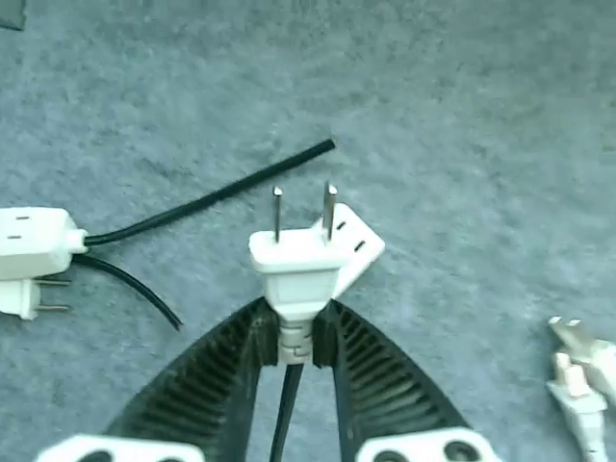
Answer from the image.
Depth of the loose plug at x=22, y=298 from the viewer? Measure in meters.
I'd estimate 0.209 meters.

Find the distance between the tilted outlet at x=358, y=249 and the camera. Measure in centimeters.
21.3 centimeters from the camera.

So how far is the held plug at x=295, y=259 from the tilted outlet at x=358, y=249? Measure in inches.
It comes to 4.3 inches.

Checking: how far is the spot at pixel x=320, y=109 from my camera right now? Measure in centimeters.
Roughly 22.2 centimeters from the viewpoint.

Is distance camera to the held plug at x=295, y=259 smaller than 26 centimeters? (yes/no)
yes

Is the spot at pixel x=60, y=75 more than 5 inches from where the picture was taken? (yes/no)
yes

